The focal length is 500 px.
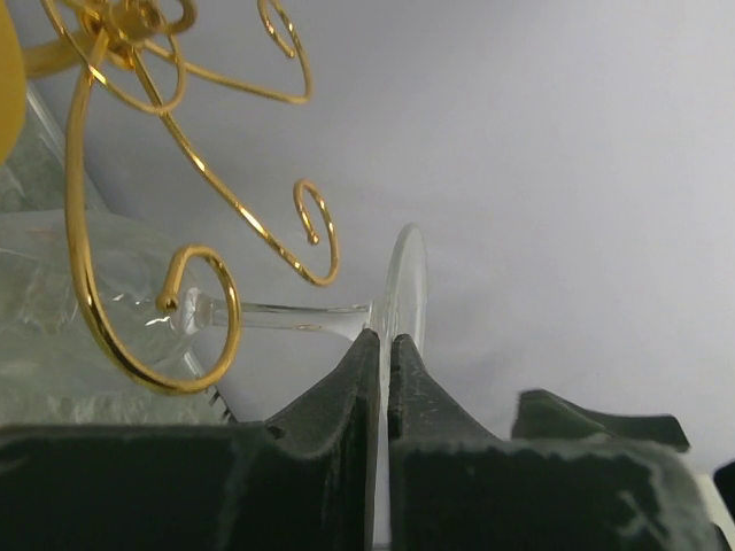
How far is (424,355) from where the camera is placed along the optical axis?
0.617 meters

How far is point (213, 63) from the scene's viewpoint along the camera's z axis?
1.680 ft

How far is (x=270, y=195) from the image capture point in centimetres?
56.2

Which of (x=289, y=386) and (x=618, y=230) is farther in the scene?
(x=289, y=386)

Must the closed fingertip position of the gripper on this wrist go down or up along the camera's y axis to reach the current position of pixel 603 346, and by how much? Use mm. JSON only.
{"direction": "down", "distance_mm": 64}

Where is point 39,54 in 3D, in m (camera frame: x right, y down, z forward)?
(-0.109, -0.074, 0.174)

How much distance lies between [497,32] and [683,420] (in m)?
0.506

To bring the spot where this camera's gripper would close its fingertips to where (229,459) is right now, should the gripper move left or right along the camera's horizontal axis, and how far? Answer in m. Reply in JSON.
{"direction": "left", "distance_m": 0.016}

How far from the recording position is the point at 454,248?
1.786 ft

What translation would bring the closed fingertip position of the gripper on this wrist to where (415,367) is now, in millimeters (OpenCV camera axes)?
(4, 2, -42)

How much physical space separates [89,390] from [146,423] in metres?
0.080

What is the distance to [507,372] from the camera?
603 millimetres

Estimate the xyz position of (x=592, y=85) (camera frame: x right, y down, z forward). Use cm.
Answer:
(20.9, -17.7, 44.3)

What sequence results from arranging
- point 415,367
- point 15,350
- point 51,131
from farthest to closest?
1. point 51,131
2. point 15,350
3. point 415,367

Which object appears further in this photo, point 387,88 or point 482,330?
point 482,330

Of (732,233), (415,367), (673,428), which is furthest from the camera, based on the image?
(732,233)

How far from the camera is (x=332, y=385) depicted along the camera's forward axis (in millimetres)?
99

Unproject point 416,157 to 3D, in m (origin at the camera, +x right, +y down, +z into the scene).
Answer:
(0.051, -0.121, 0.509)

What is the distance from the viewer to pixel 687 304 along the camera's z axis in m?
0.513

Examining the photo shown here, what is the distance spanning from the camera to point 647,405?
580 mm

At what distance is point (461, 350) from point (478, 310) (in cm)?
6.1

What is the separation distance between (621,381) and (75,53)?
0.605 meters

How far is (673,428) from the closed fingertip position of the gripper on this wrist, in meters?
0.225

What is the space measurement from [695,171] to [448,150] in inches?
9.52

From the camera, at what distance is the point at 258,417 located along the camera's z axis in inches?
28.70

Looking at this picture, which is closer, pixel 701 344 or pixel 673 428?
pixel 673 428

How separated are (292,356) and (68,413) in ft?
0.860
